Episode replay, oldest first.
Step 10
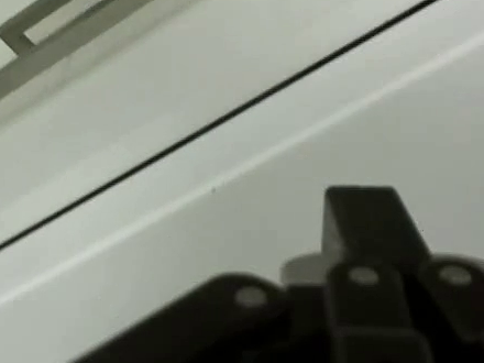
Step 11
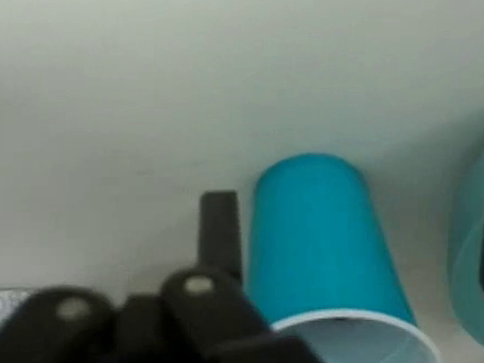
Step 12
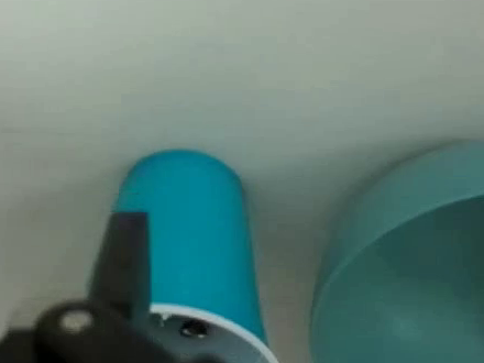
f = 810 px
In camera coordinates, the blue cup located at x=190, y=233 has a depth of 33.0 centimeters.
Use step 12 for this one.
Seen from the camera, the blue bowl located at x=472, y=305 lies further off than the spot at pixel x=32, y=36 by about 9.3 centimeters.
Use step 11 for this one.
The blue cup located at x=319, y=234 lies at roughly 37.7 centimeters from the camera.
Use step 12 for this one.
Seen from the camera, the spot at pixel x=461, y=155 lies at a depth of 36.0 centimeters.
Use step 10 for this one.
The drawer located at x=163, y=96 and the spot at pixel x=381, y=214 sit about 26.3 centimeters from each other.
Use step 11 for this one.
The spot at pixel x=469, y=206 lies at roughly 39.1 centimeters from the camera.
